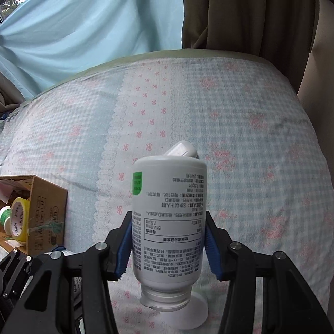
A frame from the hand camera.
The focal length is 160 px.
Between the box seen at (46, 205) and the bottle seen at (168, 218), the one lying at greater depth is the box.
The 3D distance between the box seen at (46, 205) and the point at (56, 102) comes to 434 millimetres.
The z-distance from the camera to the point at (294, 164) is 232 millimetres.
